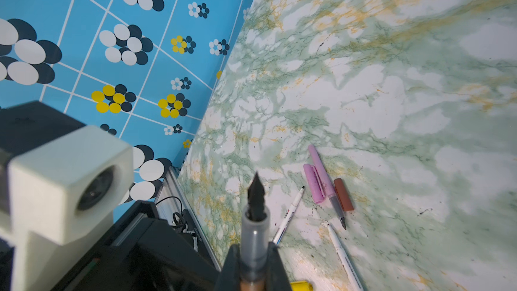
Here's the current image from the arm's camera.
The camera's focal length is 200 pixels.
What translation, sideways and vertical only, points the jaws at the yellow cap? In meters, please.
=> 0.075m to the right, then 0.201m down
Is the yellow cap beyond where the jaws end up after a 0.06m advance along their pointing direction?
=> Yes
